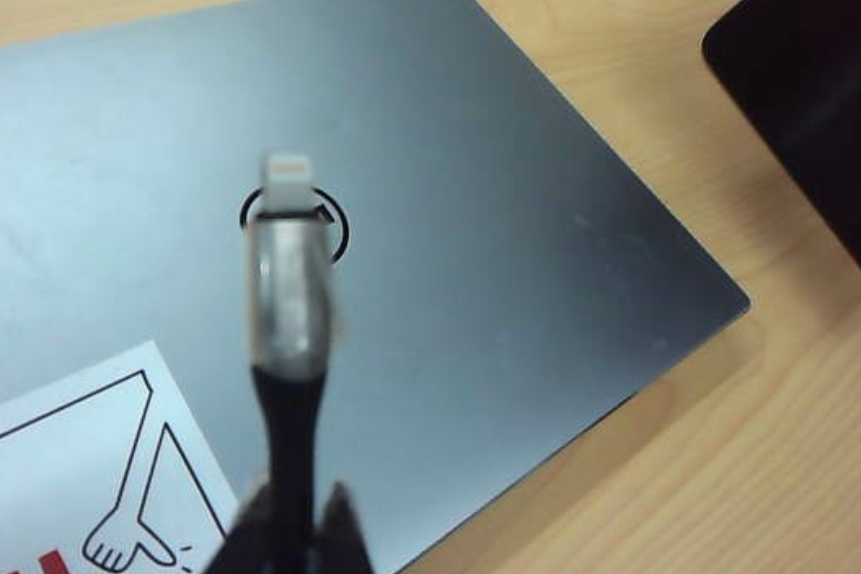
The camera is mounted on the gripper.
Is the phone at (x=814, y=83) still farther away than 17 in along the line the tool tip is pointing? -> no
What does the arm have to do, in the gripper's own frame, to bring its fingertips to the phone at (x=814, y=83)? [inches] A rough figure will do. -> right 8 in; down 1 in; forward 10 in
